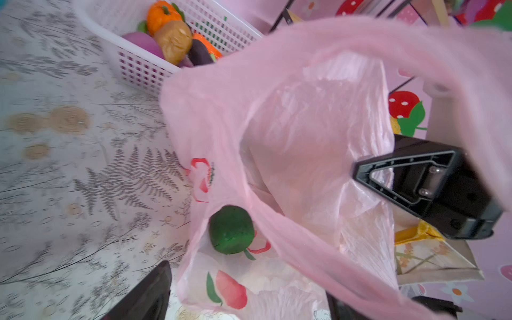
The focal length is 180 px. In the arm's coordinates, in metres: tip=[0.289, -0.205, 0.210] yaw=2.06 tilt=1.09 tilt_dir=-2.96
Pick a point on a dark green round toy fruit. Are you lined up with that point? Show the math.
Dark green round toy fruit: pixel (226, 236)
Spot straight below the gripper: (171, 279)
Error right in the image ≈ 0.062 m
Error up in the image ≈ 0.052 m
Image right, in the arm's axes = (cos(yaw), sin(yaw)) = (cos(2.06), sin(2.06)) = (-0.470, 0.883)
Image up, in the arm's axes = (-sin(yaw), cos(yaw)) = (-0.883, -0.470)
Move = error right × image right + error up × image up = 0.062 × (-0.470, 0.883) + 0.052 × (-0.883, -0.470) = (-0.075, 0.030) m
New position = tip + move = (0.289, -0.205) + (-0.075, 0.030) = (0.214, -0.175) m
Length of the move = √((-0.075)² + 0.030²) = 0.081 m
Lined up (within 0.02 m)? 0.081 ≥ 0.02, so no
